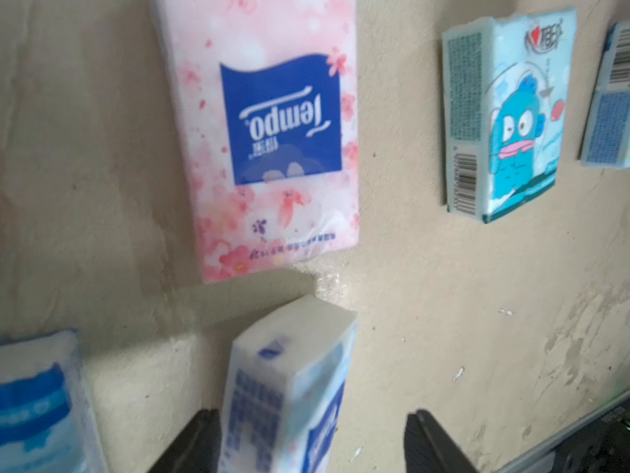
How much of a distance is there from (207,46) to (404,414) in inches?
7.72

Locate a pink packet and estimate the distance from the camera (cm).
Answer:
(284, 411), 9.3 cm

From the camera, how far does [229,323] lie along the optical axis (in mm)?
124

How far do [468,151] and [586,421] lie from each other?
0.36 metres

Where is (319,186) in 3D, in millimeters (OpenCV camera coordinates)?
(1, -13, 93)

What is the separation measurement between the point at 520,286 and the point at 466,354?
55 mm

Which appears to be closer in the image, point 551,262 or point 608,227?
point 551,262

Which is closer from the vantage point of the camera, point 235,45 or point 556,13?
point 235,45

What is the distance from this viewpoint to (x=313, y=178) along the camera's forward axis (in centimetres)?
9.2

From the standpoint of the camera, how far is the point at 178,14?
0.07 meters

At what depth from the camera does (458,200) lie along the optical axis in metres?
0.15

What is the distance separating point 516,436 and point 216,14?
339mm

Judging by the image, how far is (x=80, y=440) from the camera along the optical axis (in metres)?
0.09

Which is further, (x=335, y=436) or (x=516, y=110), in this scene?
(x=335, y=436)

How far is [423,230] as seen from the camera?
15.9cm

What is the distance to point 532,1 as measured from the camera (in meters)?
0.15

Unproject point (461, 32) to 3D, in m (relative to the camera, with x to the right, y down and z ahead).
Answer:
(0.055, -0.071, 0.123)

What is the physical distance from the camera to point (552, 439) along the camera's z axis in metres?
0.30
